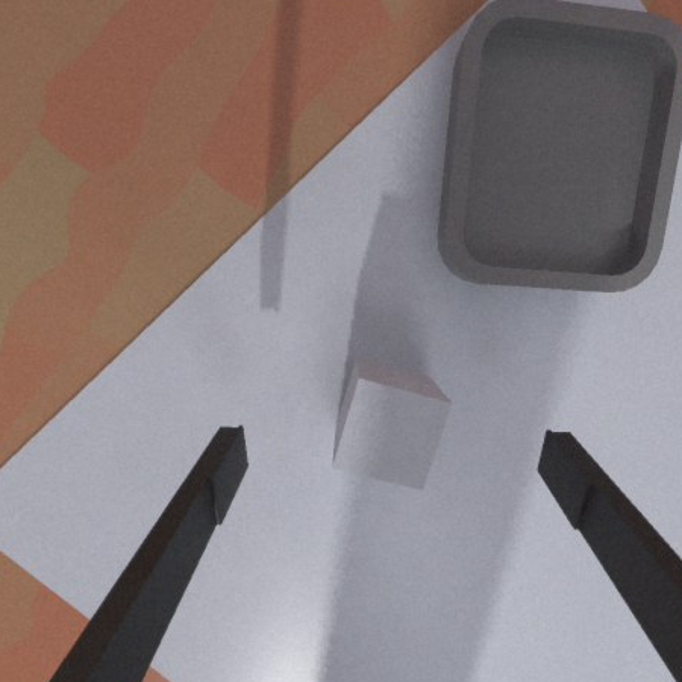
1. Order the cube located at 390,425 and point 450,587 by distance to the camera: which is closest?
The cube located at 390,425.
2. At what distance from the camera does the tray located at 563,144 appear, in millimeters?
131 millimeters.
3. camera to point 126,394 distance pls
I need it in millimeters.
158 millimeters.
